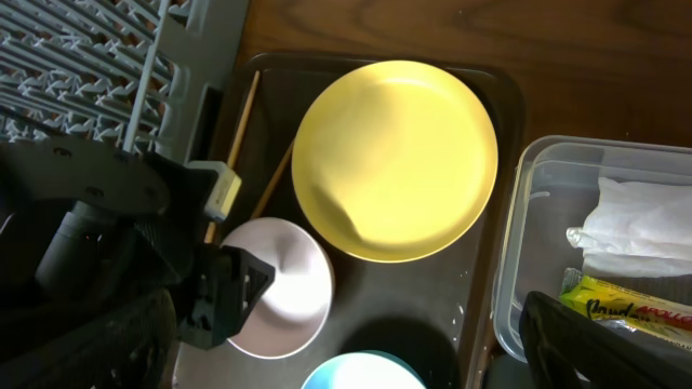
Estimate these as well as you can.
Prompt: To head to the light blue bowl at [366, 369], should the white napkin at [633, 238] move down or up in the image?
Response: down

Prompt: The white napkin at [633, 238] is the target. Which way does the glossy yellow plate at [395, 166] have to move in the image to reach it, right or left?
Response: right

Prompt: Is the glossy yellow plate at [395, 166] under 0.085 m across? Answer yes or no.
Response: no

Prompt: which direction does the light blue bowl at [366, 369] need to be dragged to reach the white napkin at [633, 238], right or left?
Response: right

